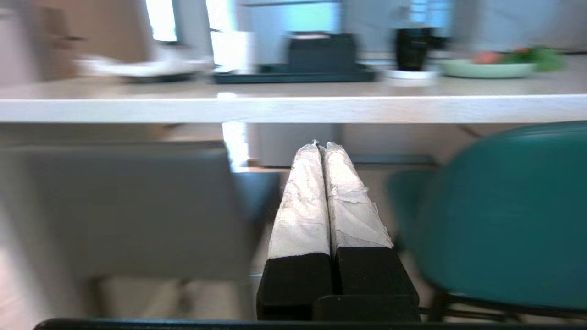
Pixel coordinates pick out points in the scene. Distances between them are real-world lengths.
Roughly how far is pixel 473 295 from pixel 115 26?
317.1cm

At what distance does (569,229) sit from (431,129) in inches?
80.46

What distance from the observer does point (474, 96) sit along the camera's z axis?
1.370ft

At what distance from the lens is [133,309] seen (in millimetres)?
1097

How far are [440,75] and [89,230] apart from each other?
72.1 centimetres

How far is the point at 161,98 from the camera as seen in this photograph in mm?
468

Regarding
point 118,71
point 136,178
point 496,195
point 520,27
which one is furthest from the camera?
point 520,27

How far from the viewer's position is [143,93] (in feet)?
1.670

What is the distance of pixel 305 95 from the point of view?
454mm

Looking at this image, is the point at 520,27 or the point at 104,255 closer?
the point at 104,255

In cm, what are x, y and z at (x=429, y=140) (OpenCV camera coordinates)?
(105.6, -22.9, 233.3)

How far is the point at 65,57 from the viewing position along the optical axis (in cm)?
208.0

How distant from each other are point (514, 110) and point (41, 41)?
2.593 metres

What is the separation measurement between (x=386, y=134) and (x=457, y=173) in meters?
2.070

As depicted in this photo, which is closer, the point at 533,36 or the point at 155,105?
the point at 155,105

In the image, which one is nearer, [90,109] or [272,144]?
[90,109]

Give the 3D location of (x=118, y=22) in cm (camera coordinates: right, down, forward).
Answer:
(-156.9, -131.0, 261.1)

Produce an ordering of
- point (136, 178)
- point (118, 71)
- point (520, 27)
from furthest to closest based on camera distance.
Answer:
point (520, 27) > point (118, 71) > point (136, 178)

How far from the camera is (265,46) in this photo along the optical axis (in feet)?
6.741

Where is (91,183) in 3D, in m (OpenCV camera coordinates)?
(-0.322, 0.021, 0.466)

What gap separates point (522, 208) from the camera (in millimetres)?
367

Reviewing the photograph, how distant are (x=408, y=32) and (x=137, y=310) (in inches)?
49.86

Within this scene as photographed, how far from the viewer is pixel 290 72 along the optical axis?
0.619 m
